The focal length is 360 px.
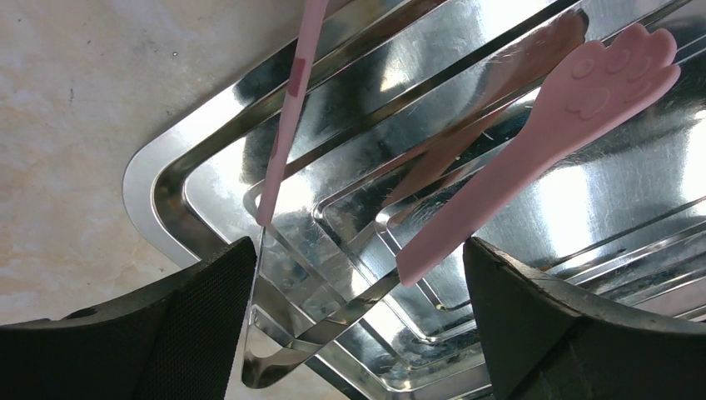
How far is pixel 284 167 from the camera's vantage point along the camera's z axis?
0.513ft

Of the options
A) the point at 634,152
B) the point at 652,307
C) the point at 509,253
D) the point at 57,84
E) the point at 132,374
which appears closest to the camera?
the point at 132,374

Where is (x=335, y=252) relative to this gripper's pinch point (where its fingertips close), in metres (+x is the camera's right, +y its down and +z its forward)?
(-0.012, 0.008, 0.036)

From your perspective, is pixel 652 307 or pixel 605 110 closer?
pixel 605 110

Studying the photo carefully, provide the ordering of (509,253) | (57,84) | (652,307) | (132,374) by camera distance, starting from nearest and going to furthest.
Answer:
(132,374)
(57,84)
(509,253)
(652,307)

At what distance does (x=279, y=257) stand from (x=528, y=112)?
13.4 centimetres

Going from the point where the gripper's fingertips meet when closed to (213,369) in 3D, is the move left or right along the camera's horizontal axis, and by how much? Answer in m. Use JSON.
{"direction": "left", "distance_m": 0.043}

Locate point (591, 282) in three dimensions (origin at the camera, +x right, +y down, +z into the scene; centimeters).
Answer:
(13.8, 4.9, 21.2)

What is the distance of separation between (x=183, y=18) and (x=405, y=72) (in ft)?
0.265

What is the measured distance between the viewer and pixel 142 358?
71 mm

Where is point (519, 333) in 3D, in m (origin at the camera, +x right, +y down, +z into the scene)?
(0.044, 0.037, 0.099)

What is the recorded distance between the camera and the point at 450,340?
0.233 metres

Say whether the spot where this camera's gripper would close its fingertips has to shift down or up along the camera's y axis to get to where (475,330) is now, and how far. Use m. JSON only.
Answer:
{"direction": "down", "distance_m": 0.064}

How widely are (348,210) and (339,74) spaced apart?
0.063 metres

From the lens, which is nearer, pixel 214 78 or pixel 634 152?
pixel 214 78

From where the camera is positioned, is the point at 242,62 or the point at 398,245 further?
the point at 398,245

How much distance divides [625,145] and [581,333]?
12.9cm

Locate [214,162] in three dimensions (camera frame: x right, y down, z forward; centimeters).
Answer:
(-6.1, -1.6, 15.2)

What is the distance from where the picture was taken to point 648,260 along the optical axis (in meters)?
0.206

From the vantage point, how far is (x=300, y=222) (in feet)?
0.568

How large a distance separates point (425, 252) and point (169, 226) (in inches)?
4.45

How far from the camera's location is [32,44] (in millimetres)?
124

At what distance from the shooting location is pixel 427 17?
12.7cm

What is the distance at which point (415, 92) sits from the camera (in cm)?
14.2

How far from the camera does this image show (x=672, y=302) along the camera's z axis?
227 millimetres

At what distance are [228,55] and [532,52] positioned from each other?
0.375ft

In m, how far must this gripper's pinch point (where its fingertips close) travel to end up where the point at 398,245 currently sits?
0.042
